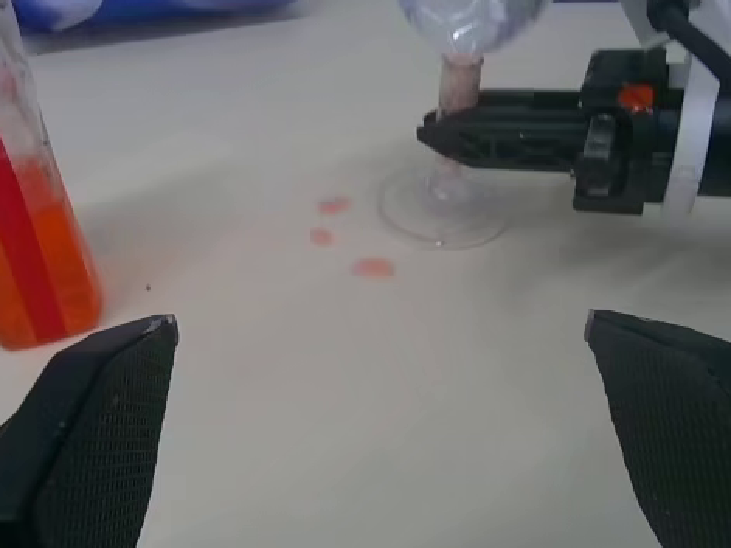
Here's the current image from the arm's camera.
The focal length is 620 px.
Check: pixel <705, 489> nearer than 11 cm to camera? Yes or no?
yes
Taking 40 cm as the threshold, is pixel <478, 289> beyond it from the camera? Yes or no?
no
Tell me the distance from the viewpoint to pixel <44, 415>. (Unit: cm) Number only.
6.5
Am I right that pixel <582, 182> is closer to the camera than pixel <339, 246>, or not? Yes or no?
yes
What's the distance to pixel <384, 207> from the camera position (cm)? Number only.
33.3
